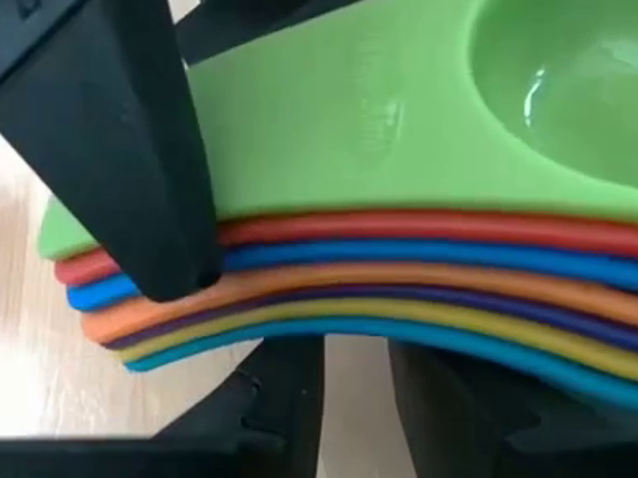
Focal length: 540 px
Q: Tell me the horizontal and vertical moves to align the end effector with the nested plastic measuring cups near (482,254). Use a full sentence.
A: Lining up the fingers on the nested plastic measuring cups near (482,254) means moving them 0.008m right and 0.033m up.
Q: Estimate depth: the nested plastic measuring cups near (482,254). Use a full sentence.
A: Looking through the camera, the nested plastic measuring cups near (482,254) is about 0.060m away.
